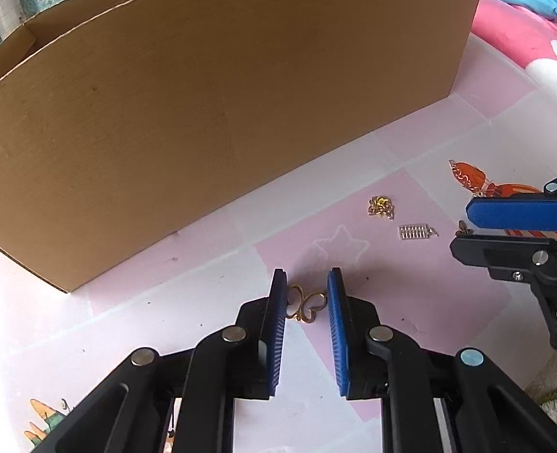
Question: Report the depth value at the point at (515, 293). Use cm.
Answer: 11.1 cm

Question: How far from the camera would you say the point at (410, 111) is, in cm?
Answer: 17.5 cm

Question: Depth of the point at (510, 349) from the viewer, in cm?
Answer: 9.9 cm

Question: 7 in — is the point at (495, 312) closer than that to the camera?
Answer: yes

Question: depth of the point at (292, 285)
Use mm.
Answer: 130 mm

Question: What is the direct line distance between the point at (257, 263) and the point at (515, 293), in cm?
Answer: 13.1 cm

